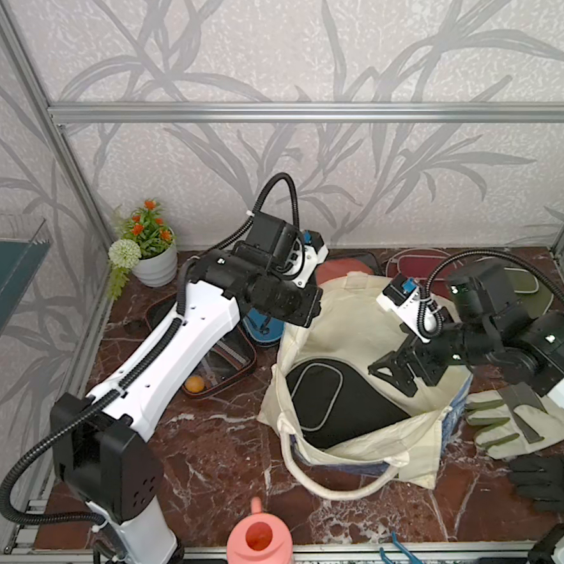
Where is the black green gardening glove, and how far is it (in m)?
(557, 483), 0.839 m
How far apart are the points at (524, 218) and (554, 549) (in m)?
0.813
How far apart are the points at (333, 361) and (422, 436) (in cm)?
34.1
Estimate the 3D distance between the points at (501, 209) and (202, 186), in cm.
74.4
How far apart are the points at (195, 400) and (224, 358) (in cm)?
10.3
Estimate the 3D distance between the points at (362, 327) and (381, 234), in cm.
42.0
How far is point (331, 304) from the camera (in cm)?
85.0
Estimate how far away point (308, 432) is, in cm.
86.3
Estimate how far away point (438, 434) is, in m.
0.742
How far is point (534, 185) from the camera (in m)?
1.138
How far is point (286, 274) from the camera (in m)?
0.699
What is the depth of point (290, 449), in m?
0.722
